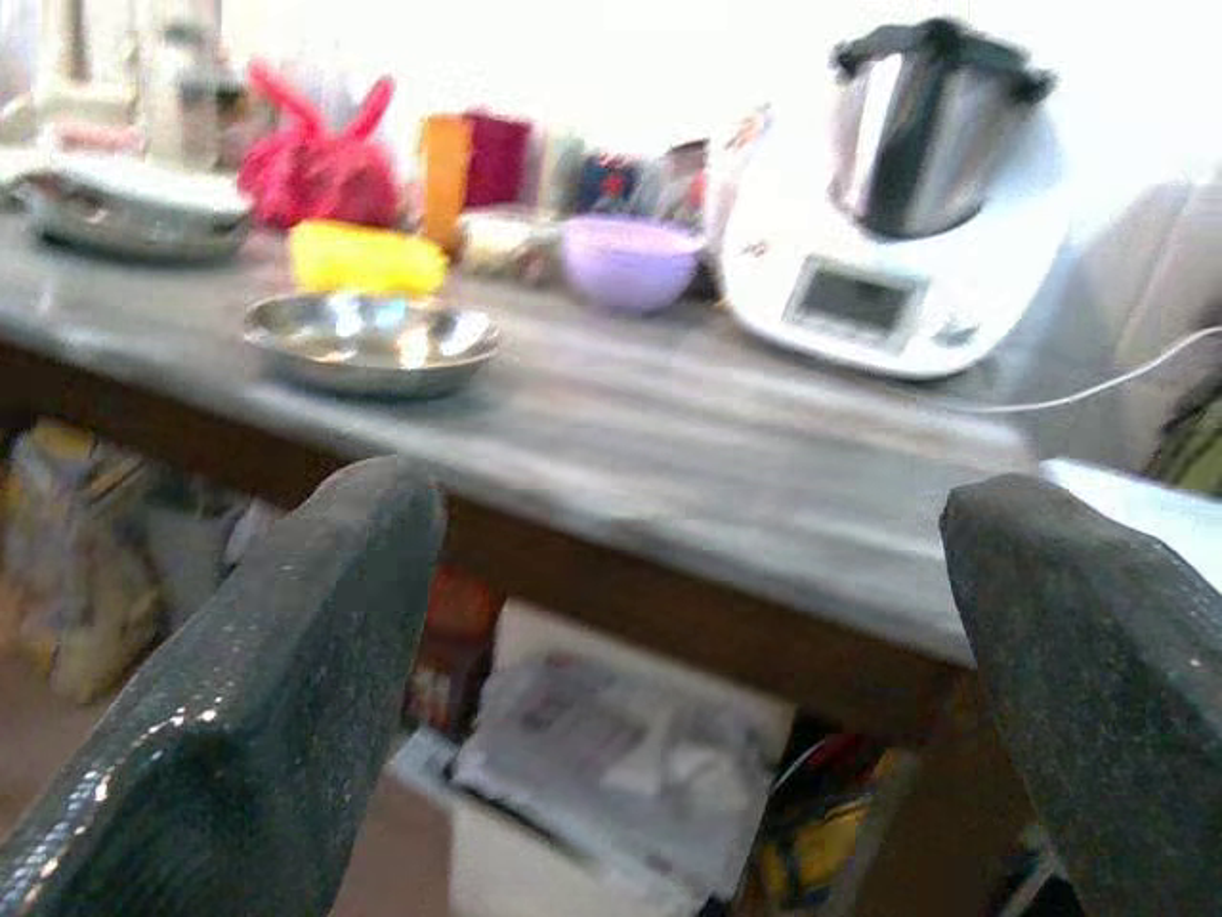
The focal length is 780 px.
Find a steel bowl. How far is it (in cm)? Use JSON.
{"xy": [340, 342], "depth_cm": 52.1}
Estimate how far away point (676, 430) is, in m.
0.500
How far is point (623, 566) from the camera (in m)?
0.398
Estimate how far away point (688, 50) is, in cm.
96.6
